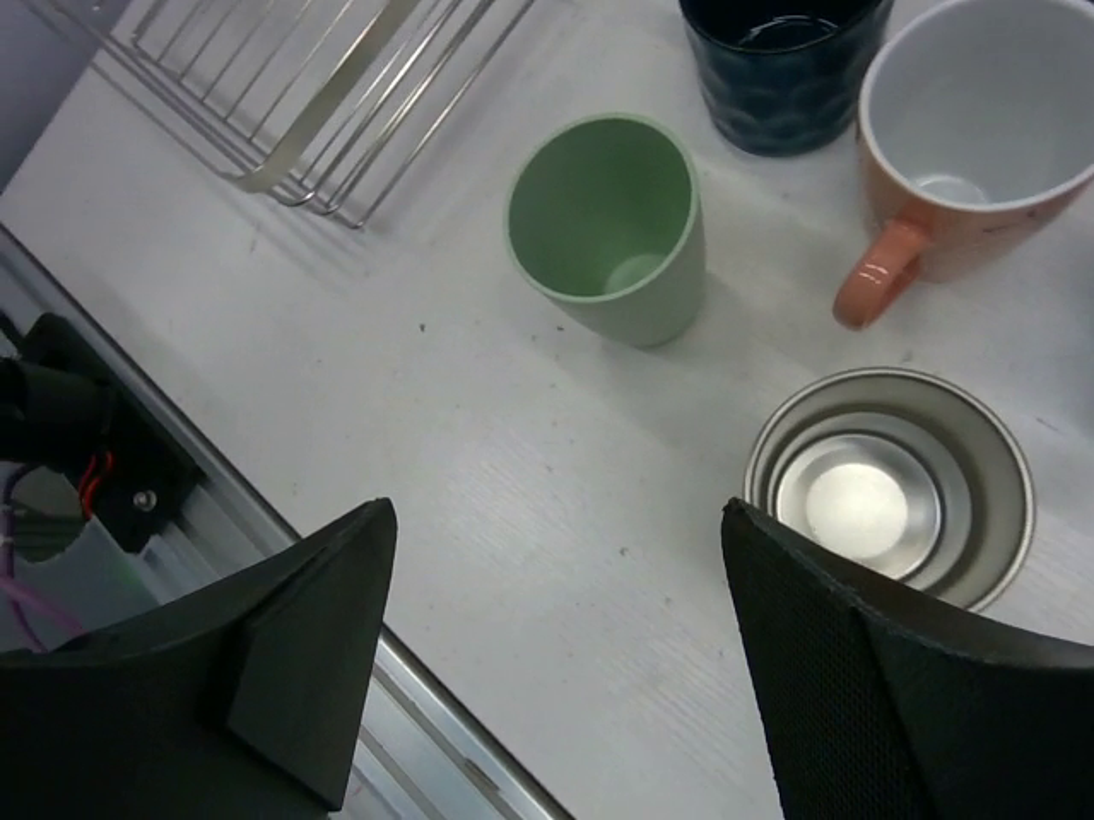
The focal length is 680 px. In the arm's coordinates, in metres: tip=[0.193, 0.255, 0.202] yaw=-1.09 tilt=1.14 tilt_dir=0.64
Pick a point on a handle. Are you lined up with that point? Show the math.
Handle: pixel (882, 274)
Where the gripper would land if lowered straight down: (688, 543)
Offset right in the image ~ 0.087 m
Offset up in the image ~ 0.089 m
Image right, in the arm's axes = (cos(yaw), sin(yaw)) = (cos(-1.09), sin(-1.09)) = (0.462, -0.887)
Image up, in the arm's axes = (-sin(yaw), cos(yaw)) = (0.887, 0.462)
Move = offset right * image right + offset up * image up = 0.087 * (0.462, -0.887) + 0.089 * (0.887, 0.462) = (0.119, -0.036) m
Goal = tip + move = (0.193, 0.255) + (0.119, -0.036) = (0.312, 0.219) m
Distance to move = sqrt(0.119**2 + (-0.036)**2) = 0.124 m
Lined up (within 0.02 m)? 0.124 >= 0.02, so no
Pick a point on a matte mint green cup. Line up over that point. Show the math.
Matte mint green cup: pixel (602, 214)
Where the gripper would land if lowered straight down: (688, 543)
Offset right in the image ~ -0.025 m
Offset up in the image ~ 0.151 m
Image right, in the arm's axes = (cos(yaw), sin(yaw)) = (cos(-1.09), sin(-1.09)) = (0.462, -0.887)
Image up, in the arm's axes = (-sin(yaw), cos(yaw)) = (0.887, 0.462)
Move = offset right * image right + offset up * image up = -0.025 * (0.462, -0.887) + 0.151 * (0.887, 0.462) = (0.122, 0.092) m
Goal = tip + move = (0.193, 0.255) + (0.122, 0.092) = (0.315, 0.347) m
Distance to move = sqrt(0.122**2 + 0.092**2) = 0.153 m
Already lined up (within 0.02 m)? 0.153 >= 0.02, so no
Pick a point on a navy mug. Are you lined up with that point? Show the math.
Navy mug: pixel (783, 64)
Where the gripper would land if lowered straight down: (688, 543)
Offset right in the image ~ 0.060 m
Offset up in the image ~ 0.187 m
Image right, in the arm's axes = (cos(yaw), sin(yaw)) = (cos(-1.09), sin(-1.09)) = (0.462, -0.887)
Image up, in the arm's axes = (-sin(yaw), cos(yaw)) = (0.887, 0.462)
Move = offset right * image right + offset up * image up = 0.060 * (0.462, -0.887) + 0.187 * (0.887, 0.462) = (0.194, 0.033) m
Goal = tip + move = (0.193, 0.255) + (0.194, 0.033) = (0.387, 0.288) m
Distance to move = sqrt(0.194**2 + 0.033**2) = 0.197 m
Lined up (within 0.02 m)? 0.197 >= 0.02, so no
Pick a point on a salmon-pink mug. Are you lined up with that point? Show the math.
Salmon-pink mug: pixel (978, 94)
Where the gripper would land if lowered straight down: (688, 543)
Offset right in the image ~ 0.130 m
Offset up in the image ~ 0.163 m
Image right, in the arm's axes = (cos(yaw), sin(yaw)) = (cos(-1.09), sin(-1.09)) = (0.462, -0.887)
Image up, in the arm's axes = (-sin(yaw), cos(yaw)) = (0.887, 0.462)
Move = offset right * image right + offset up * image up = 0.130 * (0.462, -0.887) + 0.163 * (0.887, 0.462) = (0.205, -0.040) m
Goal = tip + move = (0.193, 0.255) + (0.205, -0.040) = (0.398, 0.215) m
Distance to move = sqrt(0.205**2 + (-0.040)**2) = 0.209 m
Lined up (within 0.02 m)? 0.209 >= 0.02, so no
